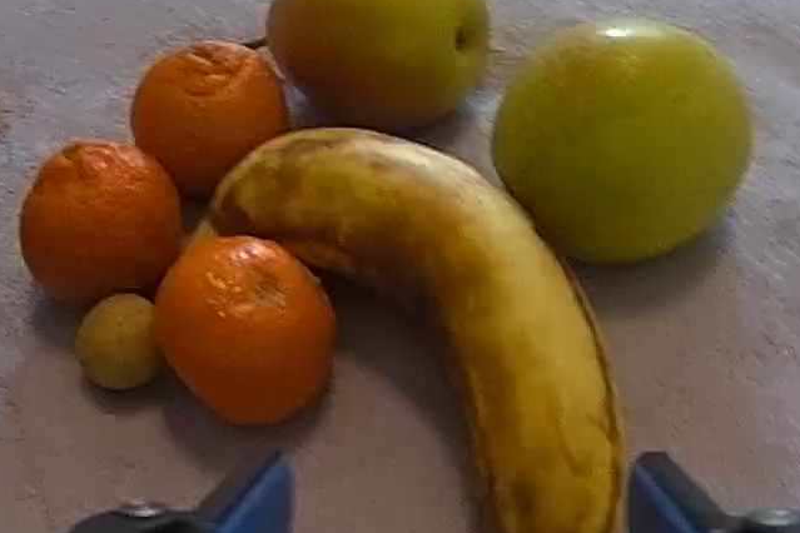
To carry the yellow-green apple over to the pear, should the arm head toward the left side of the frame?
yes
If the yellow-green apple were pulled directly toward the pear, would it move to the right or left in the image?
left
Would moving the spotted banana a bit to the left, as the camera sees it, bring it sideways closer to the small brown fruit at <118, 342>?
yes
If the picture were rotated 270 degrees clockwise, would the small brown fruit at <118, 342> appear below or above the spotted banana?
below
After rotating the image 180 degrees, would the pear be shown lower than the spotted banana?
yes
If both sat the same distance from one lamp, which of the yellow-green apple or the small brown fruit at <118, 342> would cast the smaller shadow?
the small brown fruit
